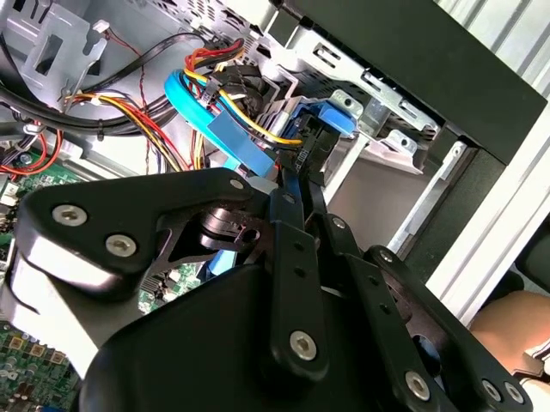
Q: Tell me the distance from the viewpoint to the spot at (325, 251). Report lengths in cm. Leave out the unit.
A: 11.5
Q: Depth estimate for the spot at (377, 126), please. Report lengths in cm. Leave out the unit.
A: 17.8
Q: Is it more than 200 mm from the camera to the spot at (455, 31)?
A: No
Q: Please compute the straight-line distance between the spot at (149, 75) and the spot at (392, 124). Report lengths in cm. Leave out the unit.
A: 21.0
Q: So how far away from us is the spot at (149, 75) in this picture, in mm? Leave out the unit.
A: 288
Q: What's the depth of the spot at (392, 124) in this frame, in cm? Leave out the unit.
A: 18.5
